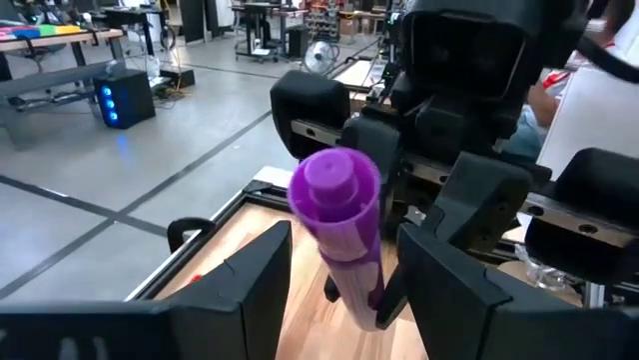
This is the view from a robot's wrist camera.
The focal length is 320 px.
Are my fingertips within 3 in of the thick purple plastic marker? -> Yes
